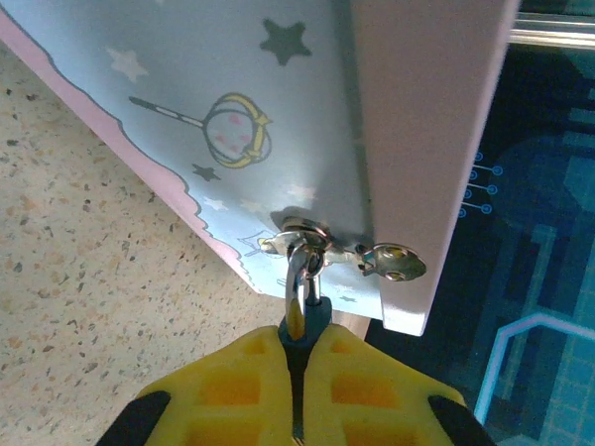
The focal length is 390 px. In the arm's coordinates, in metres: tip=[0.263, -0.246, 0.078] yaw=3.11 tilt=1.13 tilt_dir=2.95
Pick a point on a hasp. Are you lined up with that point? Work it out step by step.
Hasp: at (305, 232)
Going straight down, the gripper lands at: (100, 266)
Gap right in the picture ~ 0.017 m
Gap up in the picture ~ 0.022 m
Picture right, in the arm's axes = (cos(yaw), sin(yaw)) = (cos(3.11), sin(3.11)) = (-1.000, 0.032)
Picture up, in the arm's axes = (-sin(yaw), cos(yaw)) = (-0.032, -1.000)
Move = gap right * picture right + gap up * picture up = 0.017 * (-1.000, 0.032) + 0.022 * (-0.032, -1.000) = (-0.018, -0.021) m
Goal = tip + move = (0.263, -0.246) + (-0.018, -0.021) = (0.245, -0.267) m
Length of the move = sqrt((-0.018)**2 + (-0.021)**2) = 0.028 m
Lined up (within 0.02 m)? 0.028 >= 0.02, so no
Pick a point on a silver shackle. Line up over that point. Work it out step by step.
Silver shackle: at (297, 270)
Going straight down, the gripper lands at: (100, 266)
Gap right in the picture ~ 0.006 m
Gap up in the picture ~ 0.019 m
Picture right, in the arm's axes = (cos(yaw), sin(yaw)) = (cos(3.11), sin(3.11)) = (-1.000, 0.032)
Picture up, in the arm's axes = (-sin(yaw), cos(yaw)) = (-0.032, -1.000)
Move = gap right * picture right + gap up * picture up = 0.006 * (-1.000, 0.032) + 0.019 * (-0.032, -1.000) = (-0.007, -0.019) m
Goal = tip + move = (0.263, -0.246) + (-0.007, -0.019) = (0.256, -0.265) m
Length of the move = sqrt((-0.007)**2 + (-0.019)**2) = 0.02025 m
Lined up to begin with (within 0.02 m)? 0.02025 >= 0.02, so no
